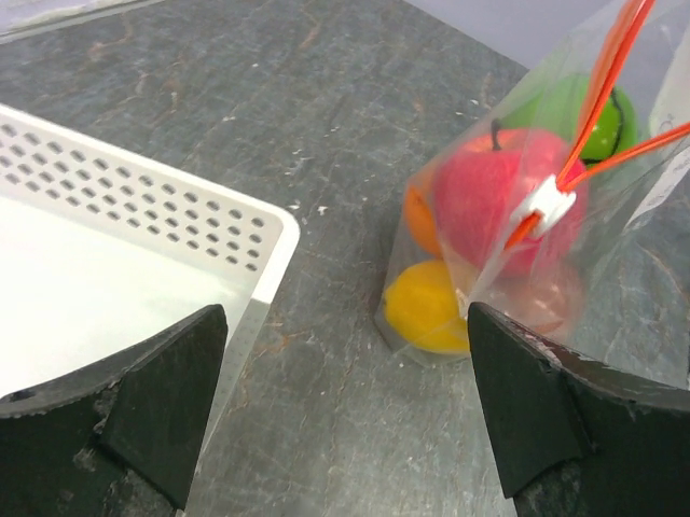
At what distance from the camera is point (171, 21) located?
19.60 inches

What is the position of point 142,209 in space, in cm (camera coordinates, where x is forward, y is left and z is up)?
(28.0, 14.0, 3.2)

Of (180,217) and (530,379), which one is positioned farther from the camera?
(180,217)

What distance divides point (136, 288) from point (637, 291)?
1.500 feet

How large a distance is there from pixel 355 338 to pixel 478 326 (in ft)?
0.602

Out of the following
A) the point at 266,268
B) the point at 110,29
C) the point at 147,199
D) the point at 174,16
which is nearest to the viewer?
the point at 266,268

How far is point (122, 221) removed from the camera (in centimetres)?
29.5

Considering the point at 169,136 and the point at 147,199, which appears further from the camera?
the point at 169,136

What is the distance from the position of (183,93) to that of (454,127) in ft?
1.015

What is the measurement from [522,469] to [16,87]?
48.2cm

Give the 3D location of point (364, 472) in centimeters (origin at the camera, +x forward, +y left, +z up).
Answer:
(25.8, -0.8, -13.2)

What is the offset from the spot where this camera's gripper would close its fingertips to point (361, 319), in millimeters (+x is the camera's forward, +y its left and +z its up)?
(173, -10, -28)

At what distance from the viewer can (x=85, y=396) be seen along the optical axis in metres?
0.073

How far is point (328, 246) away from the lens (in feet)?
1.168

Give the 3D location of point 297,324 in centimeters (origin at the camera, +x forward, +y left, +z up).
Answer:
(30.6, 4.0, -4.9)

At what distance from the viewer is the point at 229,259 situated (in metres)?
0.297

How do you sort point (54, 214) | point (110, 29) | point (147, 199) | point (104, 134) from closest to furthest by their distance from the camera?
point (147, 199), point (54, 214), point (104, 134), point (110, 29)

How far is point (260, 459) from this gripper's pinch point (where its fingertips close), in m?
0.150

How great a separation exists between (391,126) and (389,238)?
168mm

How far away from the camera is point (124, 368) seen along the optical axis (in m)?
0.088

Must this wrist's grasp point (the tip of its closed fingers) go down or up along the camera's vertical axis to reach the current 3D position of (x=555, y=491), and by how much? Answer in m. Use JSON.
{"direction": "down", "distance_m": 0.029}

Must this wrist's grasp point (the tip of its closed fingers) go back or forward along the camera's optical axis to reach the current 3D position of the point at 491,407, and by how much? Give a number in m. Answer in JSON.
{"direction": "back", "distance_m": 0.026}

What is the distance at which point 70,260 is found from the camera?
289 millimetres

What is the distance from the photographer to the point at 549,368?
0.088 meters

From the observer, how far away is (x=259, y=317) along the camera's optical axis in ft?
0.694

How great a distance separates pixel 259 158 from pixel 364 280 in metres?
0.158

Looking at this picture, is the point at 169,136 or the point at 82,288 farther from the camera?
the point at 169,136
